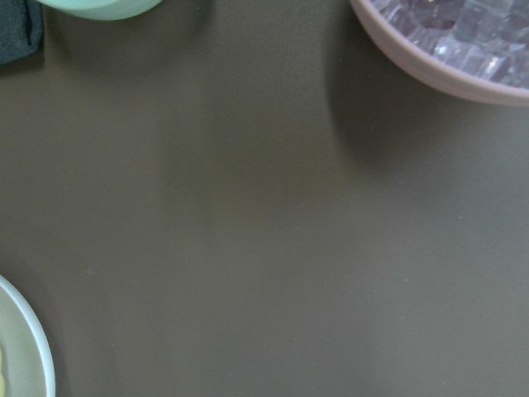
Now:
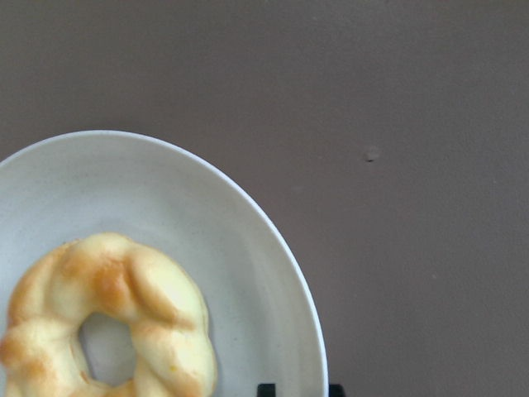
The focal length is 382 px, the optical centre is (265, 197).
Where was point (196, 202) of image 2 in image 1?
out of view
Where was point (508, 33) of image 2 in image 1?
[158, 219]
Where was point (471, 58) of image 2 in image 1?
[140, 228]
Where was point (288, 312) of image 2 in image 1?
[33, 352]
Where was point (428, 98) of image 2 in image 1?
[118, 246]
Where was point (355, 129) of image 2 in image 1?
[82, 256]
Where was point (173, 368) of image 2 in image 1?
out of view
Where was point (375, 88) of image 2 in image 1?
[94, 236]
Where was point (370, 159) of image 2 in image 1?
[88, 274]
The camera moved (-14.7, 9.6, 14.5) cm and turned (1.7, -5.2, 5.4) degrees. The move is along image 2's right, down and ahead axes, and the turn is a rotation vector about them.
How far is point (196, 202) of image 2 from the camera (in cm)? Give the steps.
In image 1: out of view, so can't triangulate
Estimated depth ≈ 16.7 cm
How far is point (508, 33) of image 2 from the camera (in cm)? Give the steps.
In image 1: (158, 219)
Lens distortion: small
Corrected for the turn = (158, 219) rotated by (-1.7, 5.2, -5.4) degrees = (197, 238)
Disparity in x = 197 − 508 = -311 px
Pixels from centre = 197 − 265 = -68 px
Depth = (focal length × move right − pixels from centre × move ahead) ÷ disparity = (382 × (-14.7) − (-68) × 14.5) ÷ (-311) = (-5615.4 − (-986)) ÷ (-311) = -4629.4 ÷ (-311) = 14.9 cm
